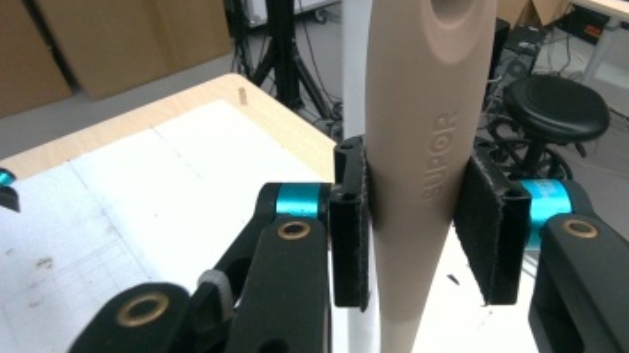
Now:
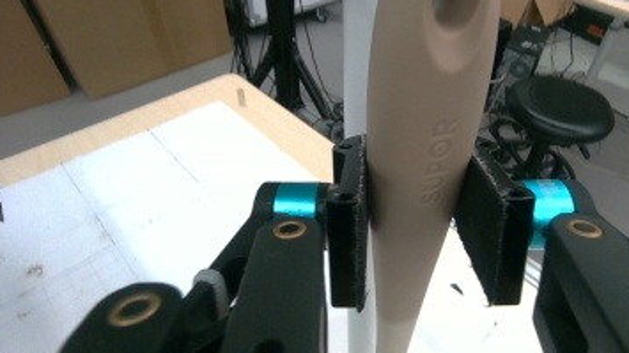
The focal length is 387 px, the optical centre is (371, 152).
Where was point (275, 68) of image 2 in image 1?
[275, 68]
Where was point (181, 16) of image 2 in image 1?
[182, 17]
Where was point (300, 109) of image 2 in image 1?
[300, 108]
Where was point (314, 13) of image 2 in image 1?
[313, 14]
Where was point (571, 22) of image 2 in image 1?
[568, 22]
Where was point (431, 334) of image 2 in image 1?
[428, 322]
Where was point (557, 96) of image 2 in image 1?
[553, 95]
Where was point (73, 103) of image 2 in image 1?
[75, 103]
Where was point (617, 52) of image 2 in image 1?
[613, 52]
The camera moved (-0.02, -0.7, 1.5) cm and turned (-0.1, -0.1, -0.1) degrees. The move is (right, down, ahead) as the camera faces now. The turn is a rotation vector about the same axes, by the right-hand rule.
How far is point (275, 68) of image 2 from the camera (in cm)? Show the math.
Match in image 1: (275, 68)
Lens distortion: small
With the camera's turn undone = (275, 68) rotated by (0.1, 0.1, 0.1) degrees = (276, 67)
Shift in x = 276 - 275 = 1 px, too small to triangulate
Estimated depth ~ 158.3 cm
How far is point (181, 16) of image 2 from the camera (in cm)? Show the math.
Match in image 1: (182, 17)
Lens distortion: small
With the camera's turn undone = (182, 17) rotated by (0.1, 0.1, 0.1) degrees = (183, 16)
Shift in x = 183 - 181 = 2 px, too small to triangulate
Estimated depth ~ 182.6 cm
